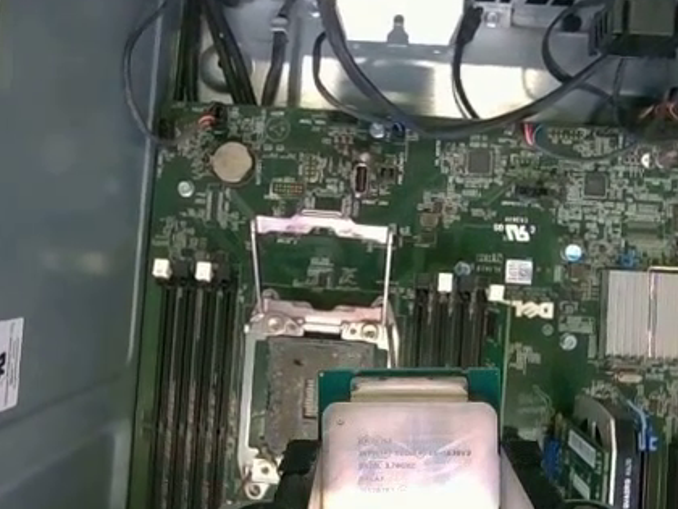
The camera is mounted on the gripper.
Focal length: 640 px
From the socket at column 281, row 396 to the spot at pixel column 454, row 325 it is 0.091 metres.
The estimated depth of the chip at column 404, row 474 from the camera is 0.152 metres.
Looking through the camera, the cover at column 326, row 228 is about 0.321 metres away.
